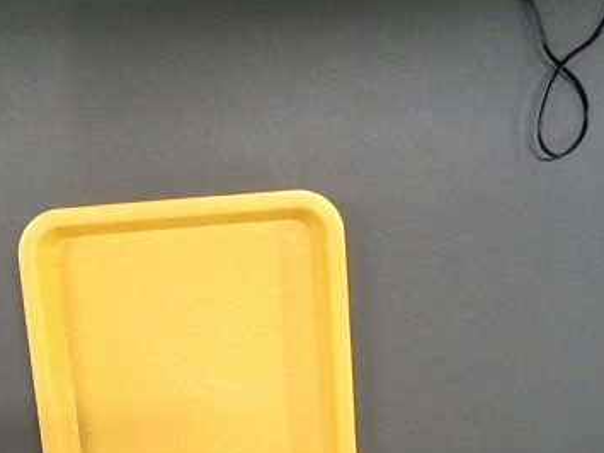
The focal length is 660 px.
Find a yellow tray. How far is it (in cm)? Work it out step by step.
Pixel: (189, 324)
Opposite edges: (38, 403), (350, 380)
Size in pixels = √((350 − 38)² + (403 − 380)²) = 313 px
Actual size ≈ 26.4 cm
Depth = focal length × actual size / size in pixels = 660 × 26.4 / 313 = 55.7 cm
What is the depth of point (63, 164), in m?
0.56
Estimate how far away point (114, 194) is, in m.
0.56
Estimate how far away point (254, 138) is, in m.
0.55
